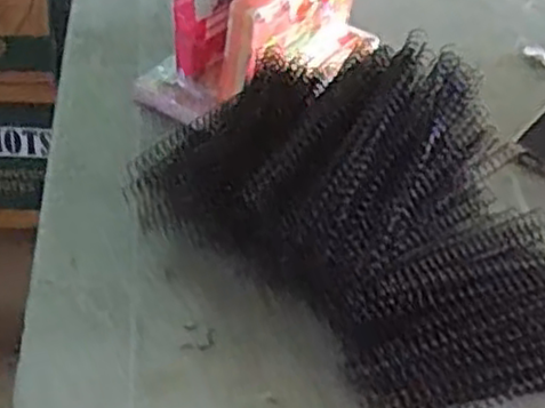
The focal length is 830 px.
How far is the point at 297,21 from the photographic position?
2.090 feet

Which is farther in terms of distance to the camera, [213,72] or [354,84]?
[213,72]

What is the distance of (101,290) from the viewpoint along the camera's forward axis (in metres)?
0.53

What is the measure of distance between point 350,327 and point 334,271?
0.03m

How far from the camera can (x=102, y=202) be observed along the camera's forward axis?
61.4 centimetres

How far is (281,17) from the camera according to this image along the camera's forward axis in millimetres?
609

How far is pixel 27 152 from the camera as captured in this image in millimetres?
1519

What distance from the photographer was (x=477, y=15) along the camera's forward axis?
0.84 metres

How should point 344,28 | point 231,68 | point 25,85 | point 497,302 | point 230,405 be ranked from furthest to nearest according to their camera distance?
point 25,85
point 344,28
point 231,68
point 497,302
point 230,405

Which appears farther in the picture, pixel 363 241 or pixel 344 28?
pixel 344 28

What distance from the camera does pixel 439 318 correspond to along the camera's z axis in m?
0.51

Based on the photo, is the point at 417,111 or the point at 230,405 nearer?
the point at 230,405

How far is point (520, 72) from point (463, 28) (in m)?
0.07

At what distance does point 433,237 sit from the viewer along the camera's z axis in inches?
20.61

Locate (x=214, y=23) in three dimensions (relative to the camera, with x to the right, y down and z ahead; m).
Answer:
(-0.045, -0.139, 0.632)

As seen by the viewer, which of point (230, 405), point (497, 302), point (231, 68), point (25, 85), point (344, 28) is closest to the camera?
point (230, 405)

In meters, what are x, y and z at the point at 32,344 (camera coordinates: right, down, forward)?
(-0.143, 0.084, 0.489)

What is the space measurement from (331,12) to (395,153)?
0.23 metres

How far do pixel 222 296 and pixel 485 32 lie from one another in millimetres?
435

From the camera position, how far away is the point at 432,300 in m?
0.51

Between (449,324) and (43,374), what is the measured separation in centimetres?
23.8

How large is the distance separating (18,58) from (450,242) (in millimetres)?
1099

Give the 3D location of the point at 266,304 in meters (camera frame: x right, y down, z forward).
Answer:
(-0.004, 0.061, 0.514)
